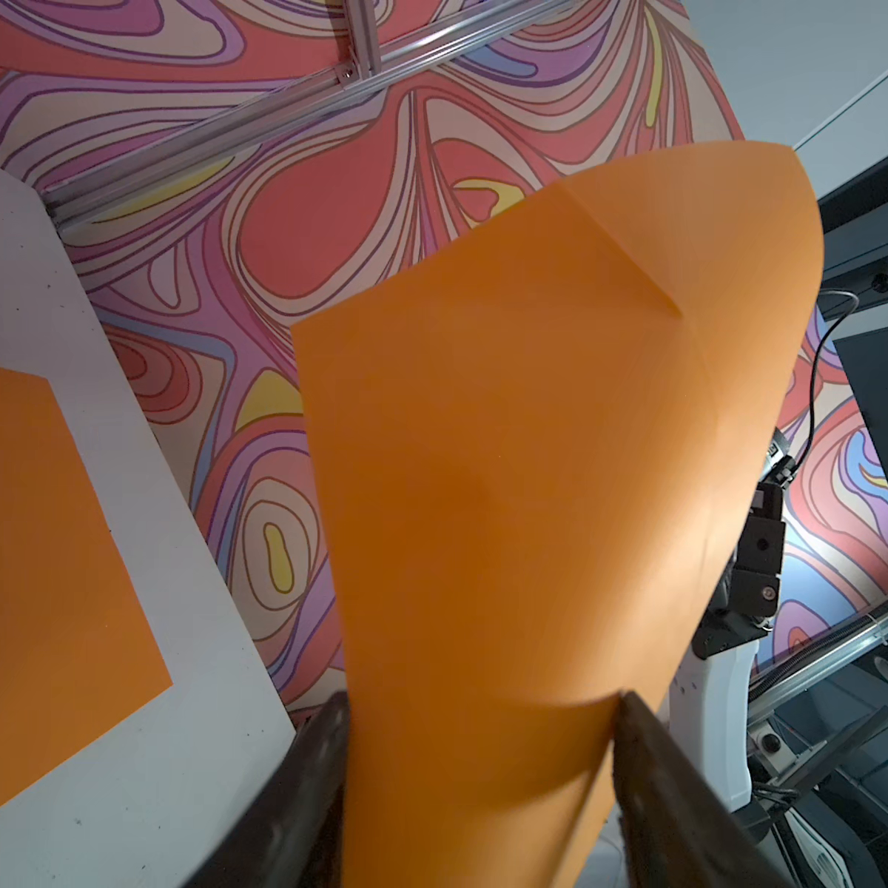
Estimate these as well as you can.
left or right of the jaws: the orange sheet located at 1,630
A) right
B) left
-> B
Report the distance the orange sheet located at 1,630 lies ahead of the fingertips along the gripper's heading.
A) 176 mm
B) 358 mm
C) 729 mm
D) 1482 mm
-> A
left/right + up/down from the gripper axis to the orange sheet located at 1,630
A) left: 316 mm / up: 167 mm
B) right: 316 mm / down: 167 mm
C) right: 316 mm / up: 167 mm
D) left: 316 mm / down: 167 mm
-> D
